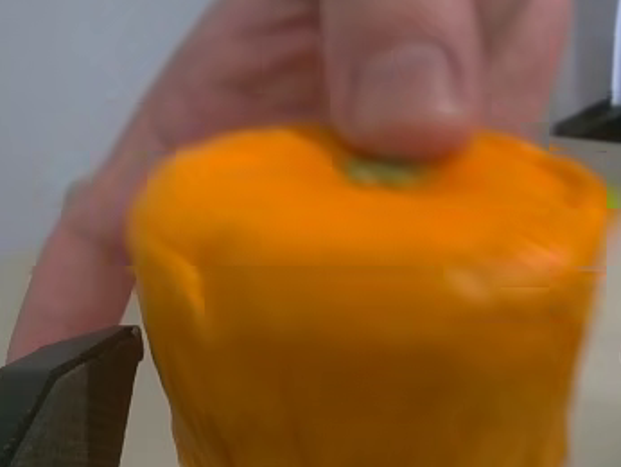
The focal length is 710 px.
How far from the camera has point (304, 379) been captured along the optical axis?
0.07 metres

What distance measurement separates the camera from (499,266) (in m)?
0.07

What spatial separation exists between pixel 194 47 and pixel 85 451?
86 mm

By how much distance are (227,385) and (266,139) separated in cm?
3.4

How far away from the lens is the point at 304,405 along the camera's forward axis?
7.6cm

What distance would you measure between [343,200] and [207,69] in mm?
65

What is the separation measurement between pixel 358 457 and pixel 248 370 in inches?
0.63

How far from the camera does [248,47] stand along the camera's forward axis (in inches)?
5.12

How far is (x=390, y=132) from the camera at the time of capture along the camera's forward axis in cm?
8.7

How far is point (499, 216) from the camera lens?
0.08 metres

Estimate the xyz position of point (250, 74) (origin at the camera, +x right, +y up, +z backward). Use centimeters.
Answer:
(-1.1, 2.9, -13.1)

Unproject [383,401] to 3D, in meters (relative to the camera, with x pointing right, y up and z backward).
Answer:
(0.008, -0.018, -0.073)

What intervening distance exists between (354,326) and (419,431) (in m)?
0.01

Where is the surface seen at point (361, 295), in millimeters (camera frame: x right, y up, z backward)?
(5, -6, -70)

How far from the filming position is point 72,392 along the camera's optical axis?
76 mm

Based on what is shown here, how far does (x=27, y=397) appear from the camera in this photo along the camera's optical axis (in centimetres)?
7.1

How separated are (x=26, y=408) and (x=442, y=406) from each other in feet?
0.14

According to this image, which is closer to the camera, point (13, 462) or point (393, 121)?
point (13, 462)

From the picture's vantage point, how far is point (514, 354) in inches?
2.89

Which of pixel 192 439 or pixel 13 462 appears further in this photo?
pixel 192 439
